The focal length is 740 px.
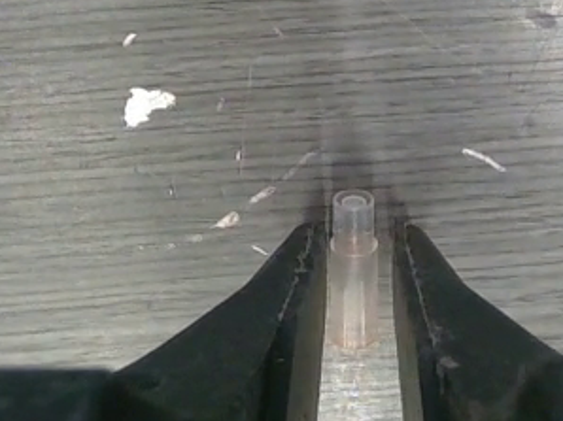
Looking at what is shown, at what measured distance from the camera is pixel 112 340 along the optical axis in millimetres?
168

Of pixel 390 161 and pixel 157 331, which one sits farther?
pixel 157 331

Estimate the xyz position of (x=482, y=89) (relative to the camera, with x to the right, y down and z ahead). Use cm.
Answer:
(3.7, -2.2, 13.4)

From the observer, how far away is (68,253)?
6.17 inches

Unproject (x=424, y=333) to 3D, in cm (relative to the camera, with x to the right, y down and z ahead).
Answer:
(1.7, 1.5, 9.0)

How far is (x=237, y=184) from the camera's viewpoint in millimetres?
146

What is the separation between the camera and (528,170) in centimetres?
14.2

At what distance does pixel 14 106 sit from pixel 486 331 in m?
0.096

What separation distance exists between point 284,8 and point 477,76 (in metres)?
0.037

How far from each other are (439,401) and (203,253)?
8.9 cm

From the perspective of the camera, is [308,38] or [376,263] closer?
[308,38]

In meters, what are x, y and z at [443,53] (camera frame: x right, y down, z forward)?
(0.029, -0.028, 0.130)

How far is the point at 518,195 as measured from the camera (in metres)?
0.145

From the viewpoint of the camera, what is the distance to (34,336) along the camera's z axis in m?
0.168

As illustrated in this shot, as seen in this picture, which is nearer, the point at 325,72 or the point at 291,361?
the point at 291,361

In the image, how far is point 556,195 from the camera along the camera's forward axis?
0.144 meters

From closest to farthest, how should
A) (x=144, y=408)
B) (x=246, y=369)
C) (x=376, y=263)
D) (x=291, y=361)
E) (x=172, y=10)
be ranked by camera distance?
(x=144, y=408)
(x=246, y=369)
(x=291, y=361)
(x=172, y=10)
(x=376, y=263)

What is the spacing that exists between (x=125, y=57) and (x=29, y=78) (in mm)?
18

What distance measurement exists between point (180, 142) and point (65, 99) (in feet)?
0.072

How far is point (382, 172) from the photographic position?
0.144 meters

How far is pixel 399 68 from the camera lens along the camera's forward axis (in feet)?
0.435

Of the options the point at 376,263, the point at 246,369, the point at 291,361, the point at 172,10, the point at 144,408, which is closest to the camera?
the point at 144,408

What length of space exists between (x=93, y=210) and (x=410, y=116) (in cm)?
6.5
